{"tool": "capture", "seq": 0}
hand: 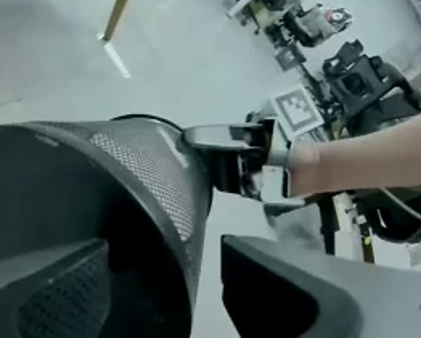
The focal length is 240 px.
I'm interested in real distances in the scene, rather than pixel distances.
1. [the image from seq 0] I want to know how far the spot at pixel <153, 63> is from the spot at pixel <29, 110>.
46.9 centimeters
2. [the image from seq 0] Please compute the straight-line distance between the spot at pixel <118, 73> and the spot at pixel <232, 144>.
44.9 centimeters
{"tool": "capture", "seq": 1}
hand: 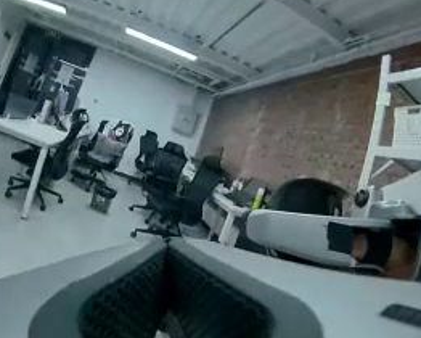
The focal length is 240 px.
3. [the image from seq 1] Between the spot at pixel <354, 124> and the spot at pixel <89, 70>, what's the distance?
445.5 centimeters
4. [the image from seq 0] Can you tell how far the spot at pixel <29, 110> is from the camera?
35.9 centimeters
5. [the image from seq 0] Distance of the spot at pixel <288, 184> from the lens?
33.0 centimeters
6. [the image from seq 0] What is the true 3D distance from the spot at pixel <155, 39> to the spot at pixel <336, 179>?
78.4 centimeters
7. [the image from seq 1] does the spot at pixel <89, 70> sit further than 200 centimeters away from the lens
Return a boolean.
True
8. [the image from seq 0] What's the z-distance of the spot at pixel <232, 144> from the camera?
30.5 centimeters
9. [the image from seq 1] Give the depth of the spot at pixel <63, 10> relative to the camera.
265.7 centimeters
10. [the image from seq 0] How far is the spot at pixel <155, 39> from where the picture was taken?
80.5 centimeters
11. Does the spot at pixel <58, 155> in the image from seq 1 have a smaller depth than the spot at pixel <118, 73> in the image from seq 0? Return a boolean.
False
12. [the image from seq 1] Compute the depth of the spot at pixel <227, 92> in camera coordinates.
458.2 centimeters
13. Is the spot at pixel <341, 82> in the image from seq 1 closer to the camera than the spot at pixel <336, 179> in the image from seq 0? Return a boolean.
False
